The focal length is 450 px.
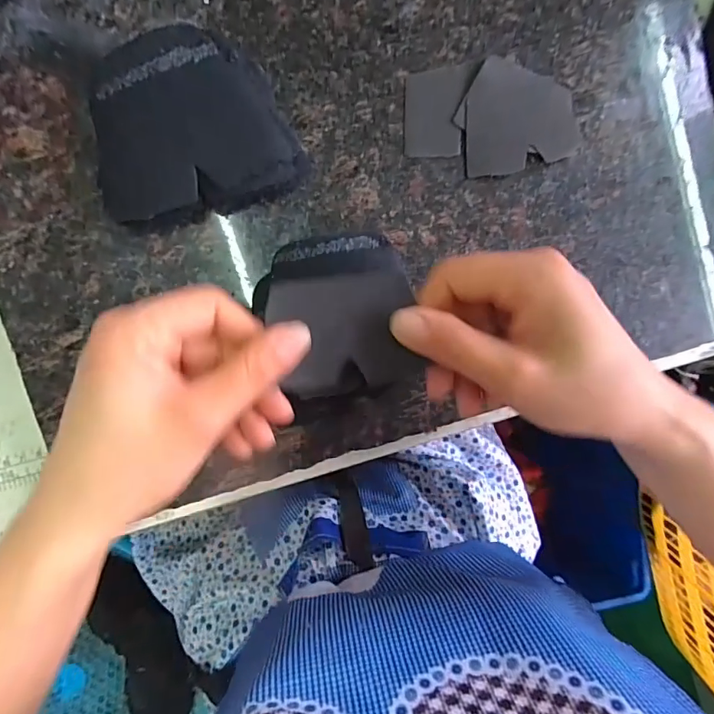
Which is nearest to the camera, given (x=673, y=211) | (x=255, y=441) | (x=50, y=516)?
(x=50, y=516)

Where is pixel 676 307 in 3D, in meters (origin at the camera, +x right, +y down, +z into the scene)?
(0.240, -0.037, 0.338)

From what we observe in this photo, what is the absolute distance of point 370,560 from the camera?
368mm

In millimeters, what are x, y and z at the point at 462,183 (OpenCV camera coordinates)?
(71, -117, 302)

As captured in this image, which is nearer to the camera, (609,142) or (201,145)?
(201,145)

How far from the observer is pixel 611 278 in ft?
1.06

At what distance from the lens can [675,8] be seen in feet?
1.04

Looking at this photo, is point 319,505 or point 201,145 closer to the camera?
point 201,145

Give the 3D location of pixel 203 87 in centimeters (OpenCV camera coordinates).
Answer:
(-8.5, -14.9, 24.8)

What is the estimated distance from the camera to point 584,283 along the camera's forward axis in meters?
0.20

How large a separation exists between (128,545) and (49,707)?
527 millimetres

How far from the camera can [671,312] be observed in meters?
0.34

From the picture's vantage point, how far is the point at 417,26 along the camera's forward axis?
0.952ft

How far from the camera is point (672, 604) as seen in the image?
2.242ft

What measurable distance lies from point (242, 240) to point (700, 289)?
0.33 metres

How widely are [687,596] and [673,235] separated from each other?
22.90 inches

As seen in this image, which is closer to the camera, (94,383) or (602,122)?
(94,383)

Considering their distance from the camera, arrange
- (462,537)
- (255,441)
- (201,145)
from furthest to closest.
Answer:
(462,537) > (201,145) > (255,441)

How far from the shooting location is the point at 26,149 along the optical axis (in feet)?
0.86

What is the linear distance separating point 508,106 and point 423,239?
0.10 m

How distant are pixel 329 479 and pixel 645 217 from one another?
1.076ft

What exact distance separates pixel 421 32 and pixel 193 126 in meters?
0.16

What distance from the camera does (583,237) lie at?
0.32m
